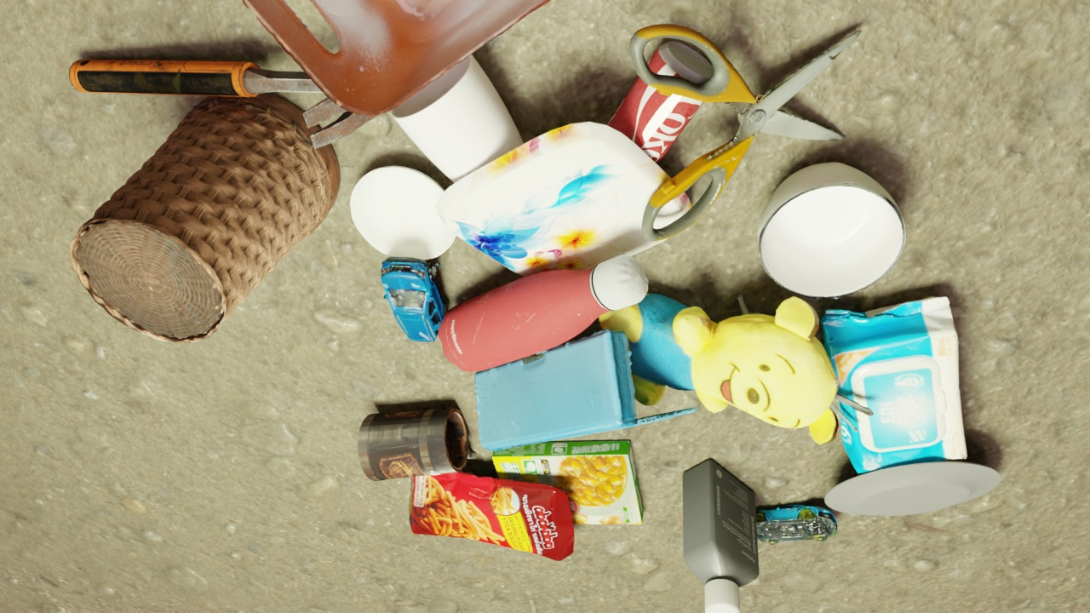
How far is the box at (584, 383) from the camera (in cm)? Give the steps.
Opposite edges: (480, 445), (694, 408)
Real size ≈ 22.4 cm
Apparent size = √((694 − 480)² + (445 − 408)²) = 217 px
Focal length ≈ 780 px
Distance from the camera = focal length × real size / apparent size = 780 × 22.4 / 217 = 80.5 cm
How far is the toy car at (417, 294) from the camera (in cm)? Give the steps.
Opposite edges: (406, 257), (422, 341)
Real size ≈ 8.6 cm
Apparent size = √((422 − 406)² + (341 − 257)²) = 86 px
Distance from the camera = focal length × real size / apparent size = 780 × 8.6 / 86 = 78.0 cm
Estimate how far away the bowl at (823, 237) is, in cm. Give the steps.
Opposite edges: (759, 229), (905, 230)
Real size ≈ 12.4 cm
Apparent size = √((905 − 759)² + (230 − 229)²) = 146 px
Distance from the camera = focal length × real size / apparent size = 780 × 12.4 / 146 = 66.2 cm
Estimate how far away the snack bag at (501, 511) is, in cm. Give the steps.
Opposite edges: (410, 497), (573, 529)
Real size ≈ 20.9 cm
Apparent size = √((573 − 410)² + (529 − 497)²) = 166 px
Distance from the camera = focal length × real size / apparent size = 780 × 20.9 / 166 = 98.2 cm
